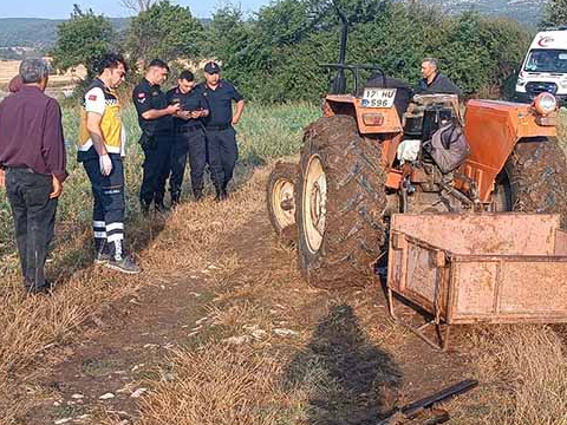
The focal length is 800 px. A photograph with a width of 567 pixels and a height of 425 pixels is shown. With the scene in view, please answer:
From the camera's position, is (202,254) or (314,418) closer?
(314,418)

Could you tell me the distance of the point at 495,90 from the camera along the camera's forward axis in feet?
95.4

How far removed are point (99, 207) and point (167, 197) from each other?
2.75 m

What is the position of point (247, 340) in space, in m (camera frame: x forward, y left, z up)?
(4.91, 0.22, -0.78)

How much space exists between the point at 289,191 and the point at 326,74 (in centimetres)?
1950

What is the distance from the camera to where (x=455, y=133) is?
5.59 m

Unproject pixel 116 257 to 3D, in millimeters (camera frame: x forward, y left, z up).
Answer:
(6392, 1311, -358)

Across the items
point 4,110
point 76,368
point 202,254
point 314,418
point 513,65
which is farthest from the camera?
point 513,65

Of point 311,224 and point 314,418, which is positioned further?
point 311,224

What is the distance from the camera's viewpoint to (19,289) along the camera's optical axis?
547cm

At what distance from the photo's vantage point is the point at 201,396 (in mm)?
3892

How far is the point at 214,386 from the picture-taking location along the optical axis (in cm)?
398

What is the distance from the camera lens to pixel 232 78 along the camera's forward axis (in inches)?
1079

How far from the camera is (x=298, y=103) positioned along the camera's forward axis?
2578 centimetres

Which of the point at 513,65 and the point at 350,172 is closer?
the point at 350,172

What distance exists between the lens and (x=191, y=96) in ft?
27.9

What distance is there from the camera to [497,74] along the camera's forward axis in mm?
29658

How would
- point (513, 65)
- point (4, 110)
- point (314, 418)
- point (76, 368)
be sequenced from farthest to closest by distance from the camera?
point (513, 65), point (4, 110), point (76, 368), point (314, 418)

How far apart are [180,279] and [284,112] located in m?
14.5

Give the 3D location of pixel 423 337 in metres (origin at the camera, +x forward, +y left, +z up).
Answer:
(4.66, -0.82, -0.73)

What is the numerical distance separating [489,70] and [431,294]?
26416 mm

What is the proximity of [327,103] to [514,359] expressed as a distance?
10.1 ft

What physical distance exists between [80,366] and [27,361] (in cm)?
29
